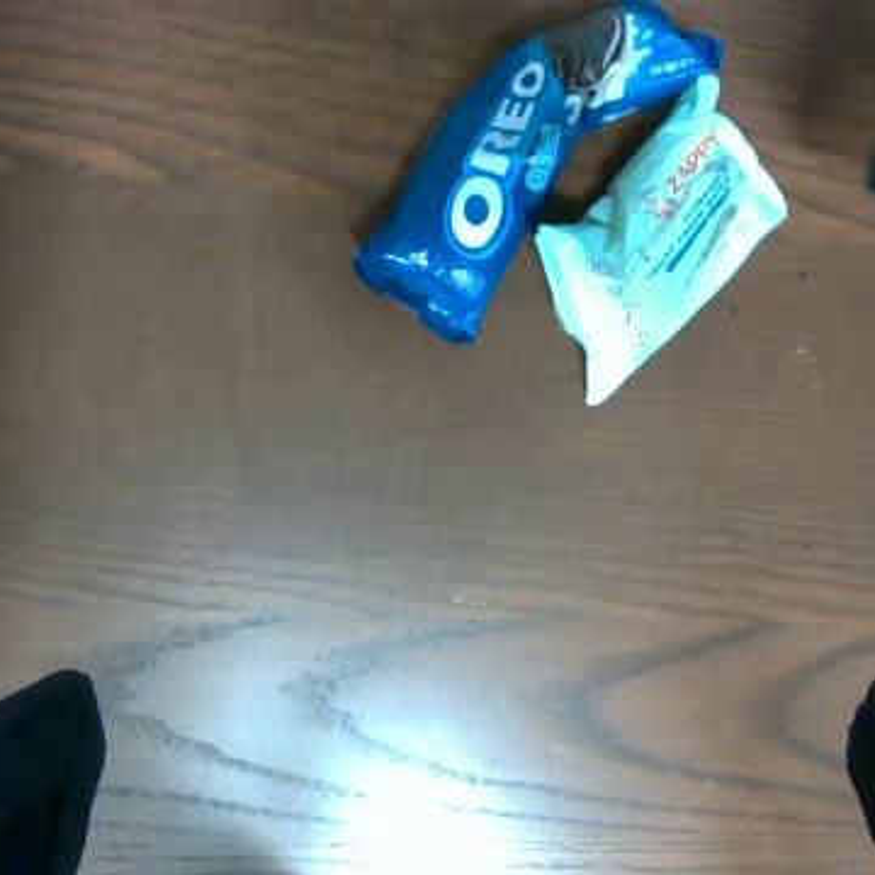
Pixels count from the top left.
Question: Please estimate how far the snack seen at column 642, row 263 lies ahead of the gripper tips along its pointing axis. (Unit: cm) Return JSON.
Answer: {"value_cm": 24.7}

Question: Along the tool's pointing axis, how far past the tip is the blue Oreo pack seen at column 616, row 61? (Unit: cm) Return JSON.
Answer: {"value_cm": 28.2}

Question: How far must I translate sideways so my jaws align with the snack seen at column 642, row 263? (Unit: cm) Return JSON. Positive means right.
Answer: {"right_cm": 6.9}

